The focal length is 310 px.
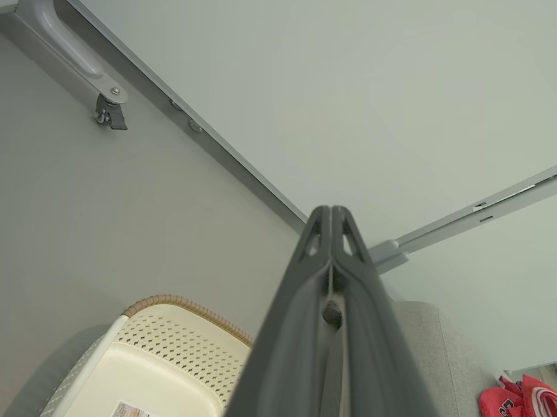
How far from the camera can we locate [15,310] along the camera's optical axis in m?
0.434

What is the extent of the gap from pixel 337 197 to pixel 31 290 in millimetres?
620

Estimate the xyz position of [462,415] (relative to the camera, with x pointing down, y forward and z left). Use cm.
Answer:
(33.9, 47.2, -29.6)

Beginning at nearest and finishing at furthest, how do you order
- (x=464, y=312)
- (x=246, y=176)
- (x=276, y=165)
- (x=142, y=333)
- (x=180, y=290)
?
(x=142, y=333)
(x=180, y=290)
(x=276, y=165)
(x=246, y=176)
(x=464, y=312)

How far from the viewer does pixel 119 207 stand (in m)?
0.597

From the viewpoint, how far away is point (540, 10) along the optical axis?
464 mm

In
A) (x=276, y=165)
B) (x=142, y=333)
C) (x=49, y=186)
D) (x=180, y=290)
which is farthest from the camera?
(x=276, y=165)

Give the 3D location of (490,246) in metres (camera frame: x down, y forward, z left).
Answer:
(0.110, 0.824, -0.605)

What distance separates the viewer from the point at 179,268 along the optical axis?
0.624 meters

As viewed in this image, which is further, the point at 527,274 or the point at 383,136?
the point at 527,274

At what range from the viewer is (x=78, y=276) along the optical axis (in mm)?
504

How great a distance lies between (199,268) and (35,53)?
49.9 centimetres

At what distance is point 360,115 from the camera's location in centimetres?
65.8

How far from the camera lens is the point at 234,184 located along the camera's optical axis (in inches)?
33.05

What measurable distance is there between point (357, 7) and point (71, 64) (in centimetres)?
50.8

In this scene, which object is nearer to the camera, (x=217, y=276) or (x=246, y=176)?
(x=217, y=276)

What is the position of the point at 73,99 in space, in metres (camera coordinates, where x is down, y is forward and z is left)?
(-0.206, 0.624, 0.383)

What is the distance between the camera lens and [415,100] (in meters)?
0.614

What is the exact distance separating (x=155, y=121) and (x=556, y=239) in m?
1.081

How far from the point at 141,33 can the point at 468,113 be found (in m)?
0.685

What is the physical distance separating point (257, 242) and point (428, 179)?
1.485ft

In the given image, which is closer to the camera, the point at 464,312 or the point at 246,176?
the point at 246,176

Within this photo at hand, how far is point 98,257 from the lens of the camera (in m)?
0.535
